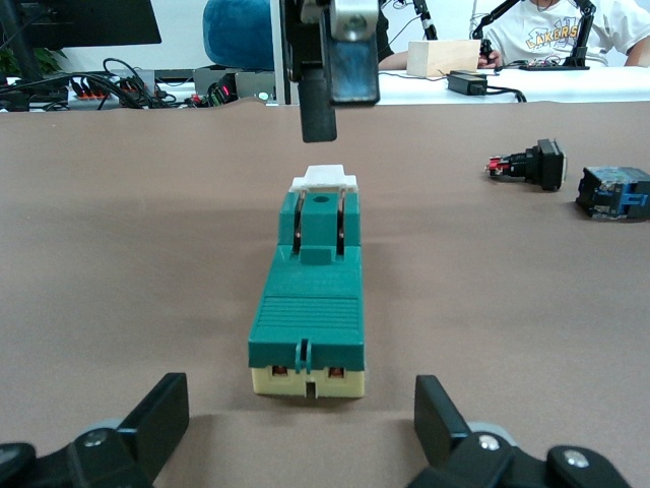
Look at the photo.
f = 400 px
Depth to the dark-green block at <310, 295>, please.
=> Somewhere near 17 centimetres.
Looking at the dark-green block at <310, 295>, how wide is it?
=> I'd say 4 centimetres.
